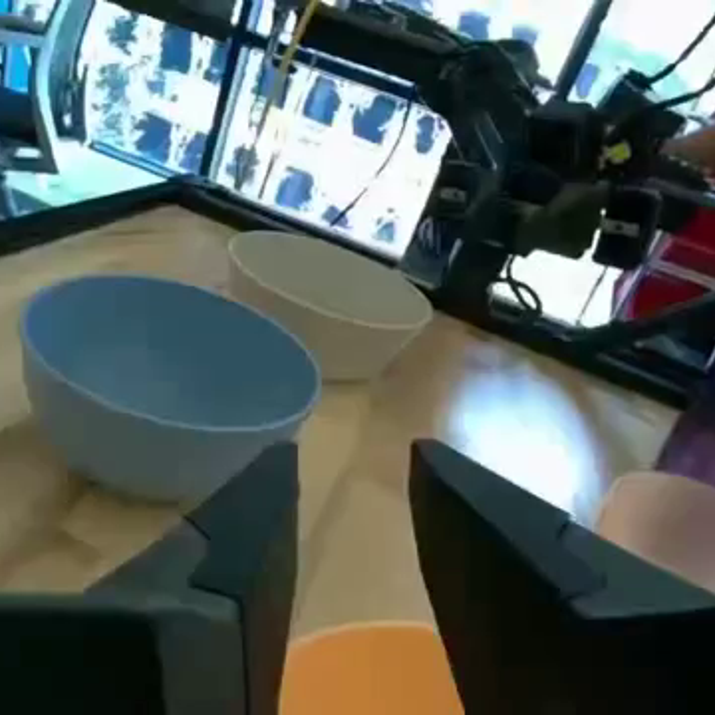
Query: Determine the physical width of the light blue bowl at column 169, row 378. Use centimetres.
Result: around 12.2 cm
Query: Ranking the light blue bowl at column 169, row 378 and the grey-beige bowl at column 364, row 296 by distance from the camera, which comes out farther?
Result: the grey-beige bowl
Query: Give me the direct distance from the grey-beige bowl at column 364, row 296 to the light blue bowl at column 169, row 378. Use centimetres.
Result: around 25.9 cm
